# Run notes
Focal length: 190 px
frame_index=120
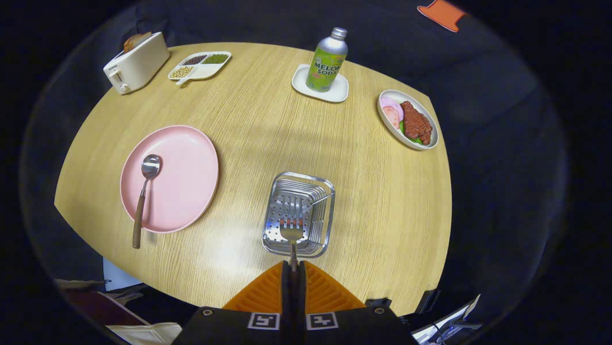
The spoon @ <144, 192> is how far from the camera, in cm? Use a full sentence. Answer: From the viewpoint of this photo, the spoon @ <144, 192> is 22.9 cm away.
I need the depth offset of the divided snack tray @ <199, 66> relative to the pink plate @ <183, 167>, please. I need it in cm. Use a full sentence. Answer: The distance from the camera to the divided snack tray @ <199, 66> exceeds that to the pink plate @ <183, 167> by 8.7 cm.
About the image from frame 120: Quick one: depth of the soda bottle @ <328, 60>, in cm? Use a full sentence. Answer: The camera is separated from the soda bottle @ <328, 60> by 30.3 cm.
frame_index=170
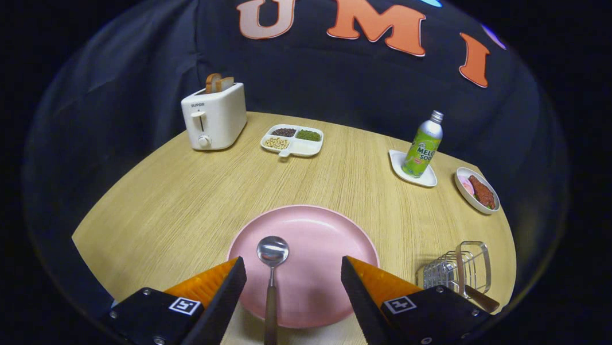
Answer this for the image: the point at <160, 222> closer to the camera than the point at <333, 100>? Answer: Yep.
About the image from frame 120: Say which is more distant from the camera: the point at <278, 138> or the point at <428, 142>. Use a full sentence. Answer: Between the point at <278, 138> and the point at <428, 142>, the greater distance from the camera belongs to the point at <428, 142>.
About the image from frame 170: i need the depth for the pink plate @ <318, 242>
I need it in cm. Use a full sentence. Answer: From the lens, the pink plate @ <318, 242> is about 25.9 cm away.
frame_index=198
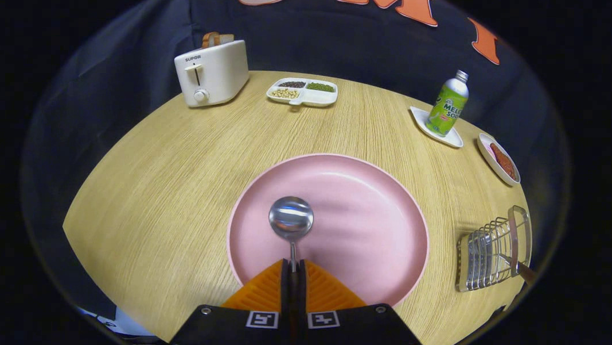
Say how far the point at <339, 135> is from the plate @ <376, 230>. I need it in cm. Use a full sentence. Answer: The straight-line distance between the point at <339, 135> and the plate @ <376, 230> is 19.1 cm.
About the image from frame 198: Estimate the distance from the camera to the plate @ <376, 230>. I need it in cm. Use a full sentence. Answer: The camera sees the plate @ <376, 230> at a depth of 18.5 cm.
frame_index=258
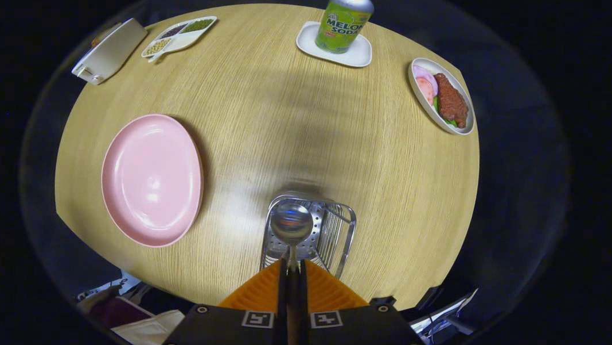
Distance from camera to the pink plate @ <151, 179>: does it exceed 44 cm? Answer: Nope.
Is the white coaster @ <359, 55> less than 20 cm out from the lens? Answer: Nope.
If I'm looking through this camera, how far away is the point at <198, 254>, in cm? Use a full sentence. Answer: The depth at the point at <198, 254> is 21.8 cm.
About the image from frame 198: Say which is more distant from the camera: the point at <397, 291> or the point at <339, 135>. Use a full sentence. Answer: Of the point at <397, 291> and the point at <339, 135>, the one sitting further away is the point at <339, 135>.
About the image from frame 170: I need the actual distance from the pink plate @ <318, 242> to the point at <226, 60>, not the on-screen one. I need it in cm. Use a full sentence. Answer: The real-world distance between the pink plate @ <318, 242> and the point at <226, 60> is approximately 89.5 cm.
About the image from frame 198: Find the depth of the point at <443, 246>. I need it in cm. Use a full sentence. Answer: The distance between the lens and the point at <443, 246> is 17.5 cm.
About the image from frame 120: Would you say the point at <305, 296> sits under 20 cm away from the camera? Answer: Yep.
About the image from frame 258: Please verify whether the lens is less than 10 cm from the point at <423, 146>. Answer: Nope.
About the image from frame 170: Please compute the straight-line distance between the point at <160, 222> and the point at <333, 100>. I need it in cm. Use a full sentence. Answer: The straight-line distance between the point at <160, 222> and the point at <333, 100> is 70.3 cm.
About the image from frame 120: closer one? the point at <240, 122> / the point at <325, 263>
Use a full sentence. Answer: Of the point at <240, 122> and the point at <325, 263>, the one in front from the camera's view is the point at <325, 263>.
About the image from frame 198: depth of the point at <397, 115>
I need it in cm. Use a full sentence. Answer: The point at <397, 115> sits 40.0 cm from the camera.
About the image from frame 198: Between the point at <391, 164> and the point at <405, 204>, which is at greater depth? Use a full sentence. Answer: Looking at the point at <391, 164> and the point at <405, 204>, the one further back is the point at <391, 164>.
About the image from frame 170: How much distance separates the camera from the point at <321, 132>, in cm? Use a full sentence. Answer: The point at <321, 132> lies at roughly 55.5 cm from the camera.
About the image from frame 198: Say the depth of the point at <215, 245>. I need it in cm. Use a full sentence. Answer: The point at <215, 245> is at a depth of 16.4 cm.
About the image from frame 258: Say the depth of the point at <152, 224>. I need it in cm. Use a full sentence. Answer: The camera is separated from the point at <152, 224> by 20.3 cm.
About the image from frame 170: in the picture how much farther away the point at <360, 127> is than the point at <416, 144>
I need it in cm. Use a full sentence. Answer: Taking the point at <416, 144> as the reference, the point at <360, 127> is farther away by 32.5 cm.
